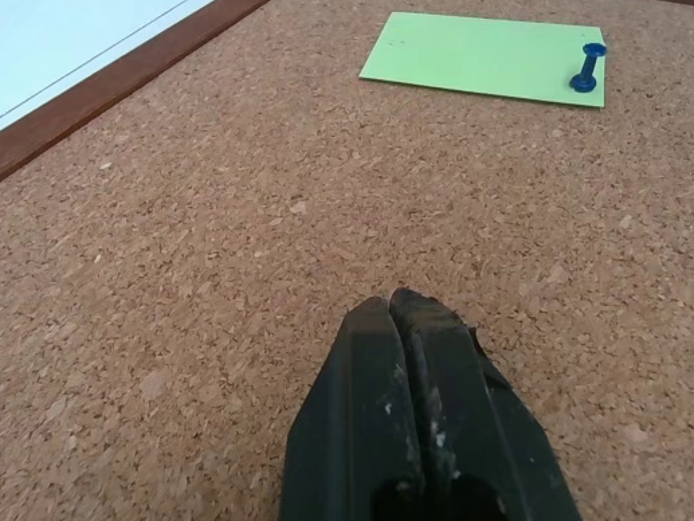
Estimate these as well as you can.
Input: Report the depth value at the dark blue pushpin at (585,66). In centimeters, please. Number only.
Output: 16.0
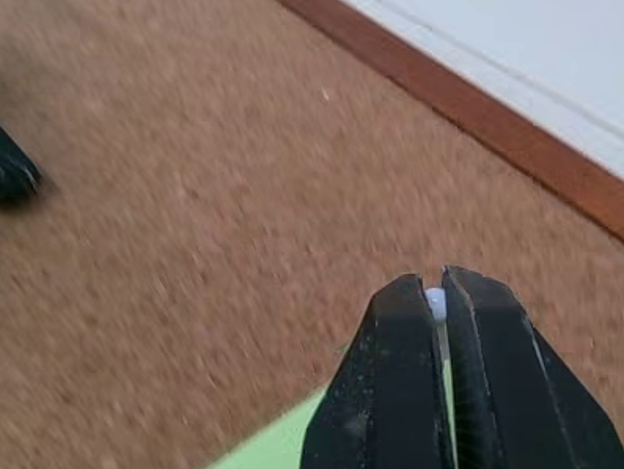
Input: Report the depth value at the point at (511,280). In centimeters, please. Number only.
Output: 14.8
